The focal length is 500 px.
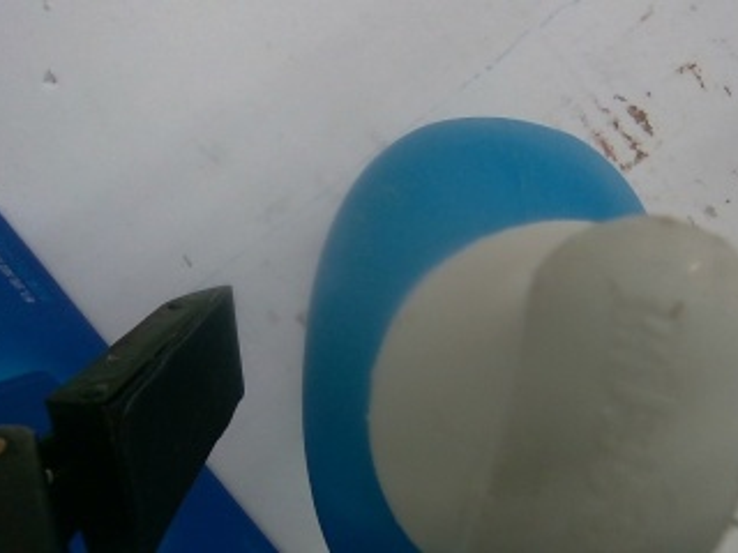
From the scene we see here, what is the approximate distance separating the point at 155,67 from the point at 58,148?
5.6 cm

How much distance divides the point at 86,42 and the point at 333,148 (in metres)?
0.12

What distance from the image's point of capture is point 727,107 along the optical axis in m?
0.22

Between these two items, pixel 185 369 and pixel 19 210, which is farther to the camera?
pixel 19 210

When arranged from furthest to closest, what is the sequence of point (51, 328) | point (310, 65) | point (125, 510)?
point (310, 65) → point (51, 328) → point (125, 510)

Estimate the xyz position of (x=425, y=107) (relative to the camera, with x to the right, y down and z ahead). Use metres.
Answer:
(0.026, -0.077, 0.226)

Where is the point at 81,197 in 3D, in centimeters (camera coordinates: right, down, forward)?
(-12.8, -3.6, 23.2)

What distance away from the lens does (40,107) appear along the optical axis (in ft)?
0.76

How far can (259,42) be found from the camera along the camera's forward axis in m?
0.23

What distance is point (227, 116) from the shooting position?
0.23 metres

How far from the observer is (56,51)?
0.758ft

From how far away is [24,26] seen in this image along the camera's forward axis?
0.759 ft

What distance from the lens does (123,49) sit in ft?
0.75

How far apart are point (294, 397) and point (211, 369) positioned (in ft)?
0.48

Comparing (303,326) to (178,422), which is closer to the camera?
(178,422)

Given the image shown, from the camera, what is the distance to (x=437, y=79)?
0.23 metres

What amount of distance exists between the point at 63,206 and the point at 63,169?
0.02 m
